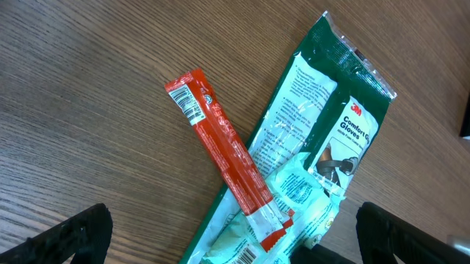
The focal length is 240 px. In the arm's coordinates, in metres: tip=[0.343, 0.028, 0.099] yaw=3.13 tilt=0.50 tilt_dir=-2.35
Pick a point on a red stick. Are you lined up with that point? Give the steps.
Red stick: pixel (228, 158)
Going straight down, the gripper lands at: (186, 159)
Offset right in the picture: about 0.029 m
Offset up in the picture: about 0.002 m
Picture right, in the arm's axes = (cos(yaw), sin(yaw)) = (cos(3.13), sin(3.13)) = (-1.000, 0.012)
Picture up, in the arm's axes = (-sin(yaw), cos(yaw)) = (-0.012, -1.000)
Move = offset right * picture right + offset up * picture up = 0.029 * (-1.000, 0.012) + 0.002 * (-0.012, -1.000) = (-0.029, -0.002) m
Goal = tip + move = (0.343, 0.028) + (-0.029, -0.002) = (0.314, 0.026) m
Distance to move = sqrt((-0.029)^2 + (-0.002)^2) = 0.029 m
Lined up (within 0.02 m)? 0.029 >= 0.02, so no
